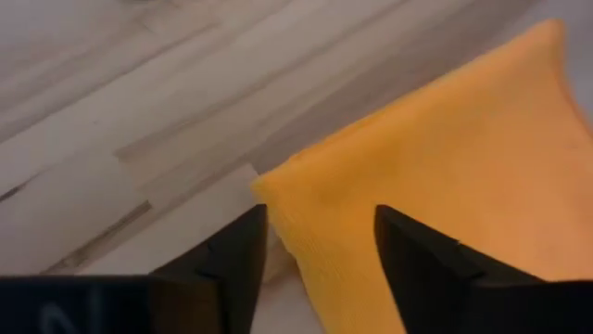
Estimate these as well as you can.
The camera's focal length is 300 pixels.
1. Say whether the spot at pixel [576, 117] sits closer to the lens than the spot at pixel [176, 162] does. Format: JSON
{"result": false}
2. How far into the scene is the spot at pixel [115, 185], counting from the camera? (Unit: centimetres) Roughly is fine. Format: JSON
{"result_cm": 14}
3. Range to the spot at pixel [41, 144]? (Unit: centimetres) Roughly is fine. Format: JSON
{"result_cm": 14}
4. Say whether the spot at pixel [79, 288] is located less than 1.6 cm from the camera that shot this. Format: JSON
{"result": false}
5. Would the spot at pixel [563, 53] be farther from the viewpoint than the spot at pixel [271, 46]? Format: JSON
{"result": true}
6. distance from the spot at pixel [576, 117] to the spot at pixel [271, 46]? (Unit: centimetres) Roughly is fine. Format: JSON
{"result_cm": 19}
7. What's the spatial distance between the spot at pixel [79, 288] and the spot at pixel [176, 162]? (Unit: centimetres) Roughly is fine. Format: JSON
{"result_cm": 12}
